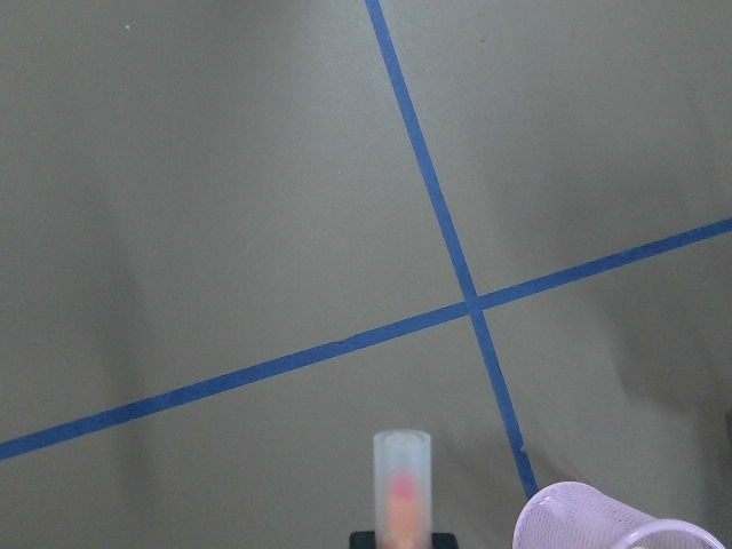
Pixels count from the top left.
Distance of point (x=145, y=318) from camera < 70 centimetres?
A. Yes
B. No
A. Yes
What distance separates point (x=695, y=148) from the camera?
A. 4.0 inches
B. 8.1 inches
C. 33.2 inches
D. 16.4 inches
D. 16.4 inches
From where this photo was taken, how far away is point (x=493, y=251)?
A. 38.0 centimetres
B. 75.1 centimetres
A. 38.0 centimetres
